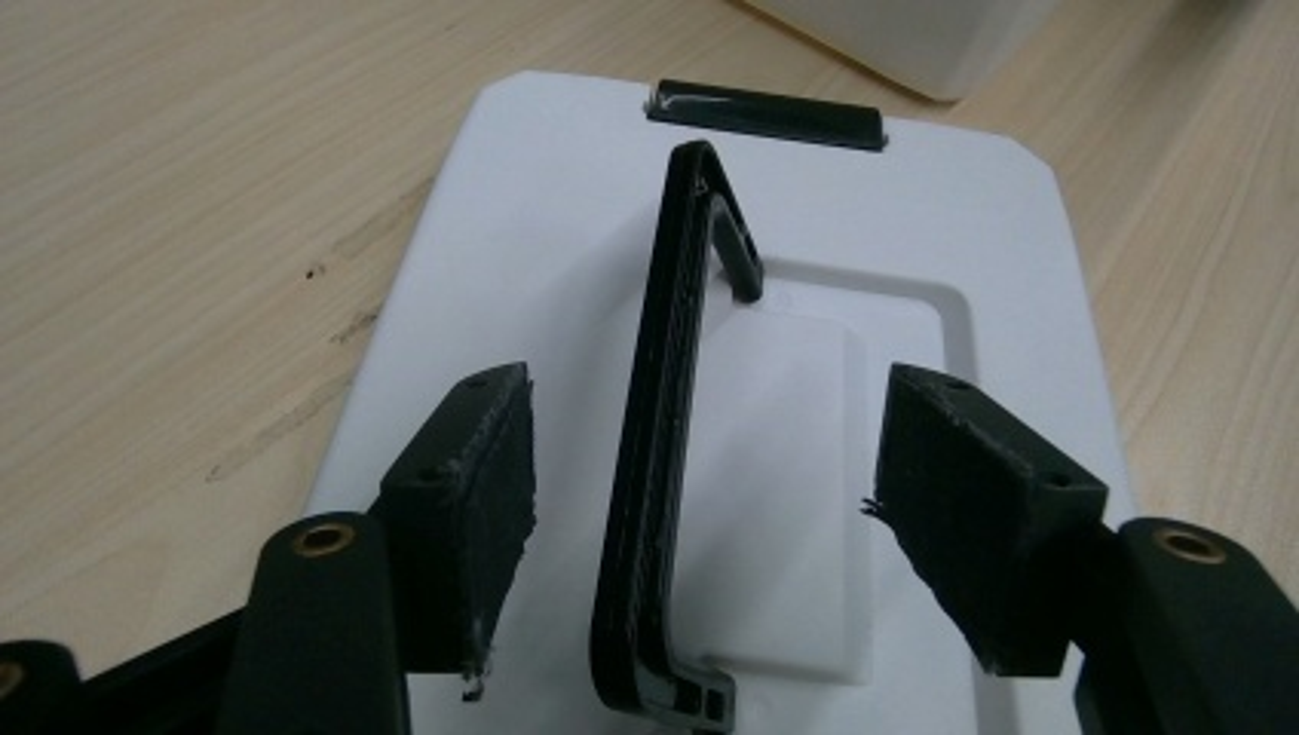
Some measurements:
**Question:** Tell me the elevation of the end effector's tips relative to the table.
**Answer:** 6.0 cm.

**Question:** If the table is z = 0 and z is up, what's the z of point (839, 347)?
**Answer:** 2.6 cm.

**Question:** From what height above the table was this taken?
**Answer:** 16.3 cm.

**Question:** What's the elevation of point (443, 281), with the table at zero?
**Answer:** 2.5 cm.

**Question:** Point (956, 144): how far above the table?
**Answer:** 2.6 cm.

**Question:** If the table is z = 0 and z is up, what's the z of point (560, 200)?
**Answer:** 2.6 cm.

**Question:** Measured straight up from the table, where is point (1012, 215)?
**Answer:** 2.7 cm.

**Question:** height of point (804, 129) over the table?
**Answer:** 2.9 cm.

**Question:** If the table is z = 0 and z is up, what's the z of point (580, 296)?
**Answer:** 2.5 cm.

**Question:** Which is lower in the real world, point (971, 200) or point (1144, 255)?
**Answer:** Point (1144, 255).

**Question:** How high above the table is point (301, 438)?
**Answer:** 0.0 cm.

